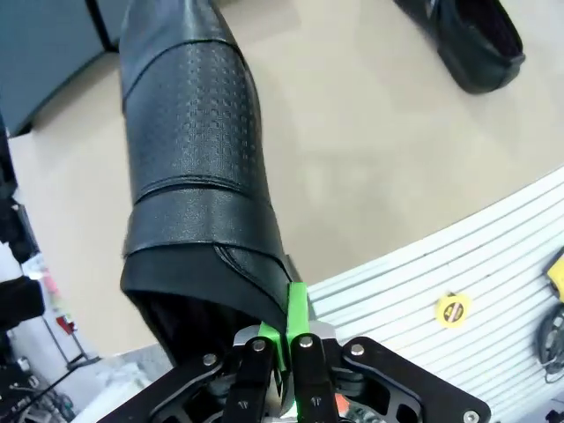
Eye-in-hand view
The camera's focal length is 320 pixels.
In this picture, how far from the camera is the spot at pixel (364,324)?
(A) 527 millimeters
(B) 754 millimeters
(A) 527 millimeters
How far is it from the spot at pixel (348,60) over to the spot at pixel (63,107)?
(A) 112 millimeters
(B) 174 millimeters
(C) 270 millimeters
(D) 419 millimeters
(D) 419 millimeters
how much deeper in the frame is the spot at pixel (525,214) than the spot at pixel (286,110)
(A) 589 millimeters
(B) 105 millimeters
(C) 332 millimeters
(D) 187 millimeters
(B) 105 millimeters
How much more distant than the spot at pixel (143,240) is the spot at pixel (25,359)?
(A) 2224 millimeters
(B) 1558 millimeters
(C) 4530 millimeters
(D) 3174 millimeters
(B) 1558 millimeters
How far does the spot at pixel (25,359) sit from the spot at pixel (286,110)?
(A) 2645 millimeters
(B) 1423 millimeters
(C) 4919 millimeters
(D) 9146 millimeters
(A) 2645 millimeters
